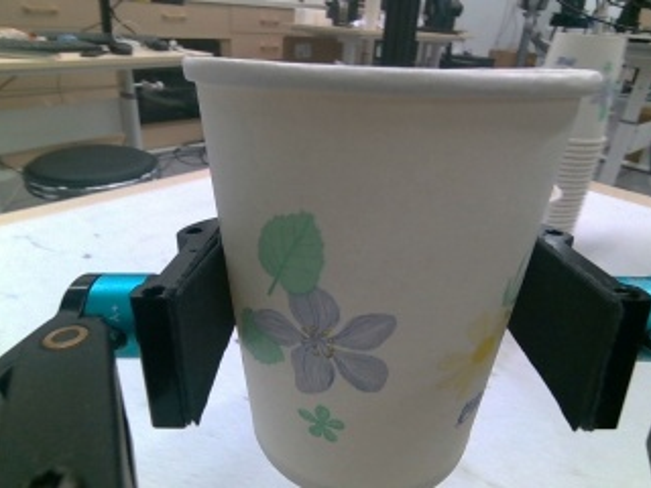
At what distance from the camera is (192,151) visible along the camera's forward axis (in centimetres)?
258.5

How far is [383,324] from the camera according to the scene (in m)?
0.069

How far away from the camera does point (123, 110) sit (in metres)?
1.860

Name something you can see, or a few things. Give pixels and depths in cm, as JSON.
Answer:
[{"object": "flowered cup", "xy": [387, 275], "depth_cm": 6.5}]

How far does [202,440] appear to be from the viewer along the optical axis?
199 millimetres

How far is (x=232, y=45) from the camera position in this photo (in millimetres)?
2655

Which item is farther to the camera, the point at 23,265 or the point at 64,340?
the point at 23,265

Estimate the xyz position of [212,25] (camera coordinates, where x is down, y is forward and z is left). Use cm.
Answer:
(-125.0, 251.7, 64.5)

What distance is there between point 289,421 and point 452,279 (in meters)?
0.046

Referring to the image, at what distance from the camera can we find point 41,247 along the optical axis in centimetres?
33.8

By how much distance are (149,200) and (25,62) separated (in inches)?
41.11

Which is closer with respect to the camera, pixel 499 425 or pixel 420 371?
pixel 420 371

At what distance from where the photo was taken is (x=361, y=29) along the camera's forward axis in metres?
2.181

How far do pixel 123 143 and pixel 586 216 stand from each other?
6.388ft

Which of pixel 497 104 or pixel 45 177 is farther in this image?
pixel 45 177

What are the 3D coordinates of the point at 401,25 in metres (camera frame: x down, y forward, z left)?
(-0.680, 1.364, -0.237)

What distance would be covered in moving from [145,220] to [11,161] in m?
1.704

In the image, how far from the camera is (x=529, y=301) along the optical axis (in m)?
0.084
